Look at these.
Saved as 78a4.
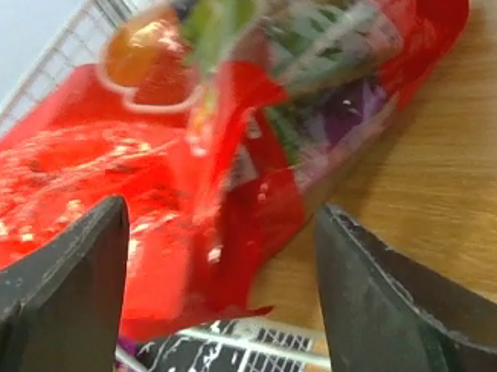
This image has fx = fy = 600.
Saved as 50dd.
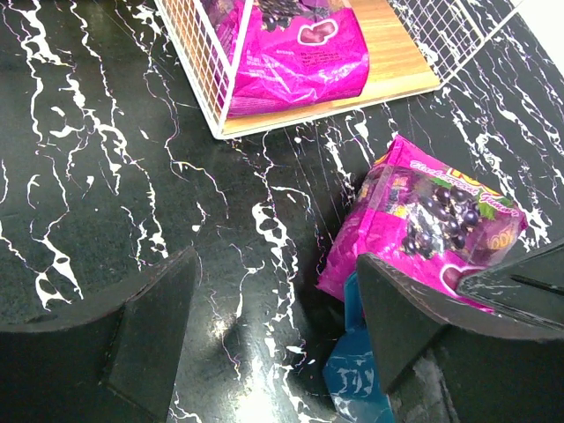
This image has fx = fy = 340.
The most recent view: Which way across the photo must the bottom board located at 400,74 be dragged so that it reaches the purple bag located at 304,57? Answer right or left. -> left
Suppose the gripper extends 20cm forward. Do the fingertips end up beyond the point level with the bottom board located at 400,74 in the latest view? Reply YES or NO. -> NO
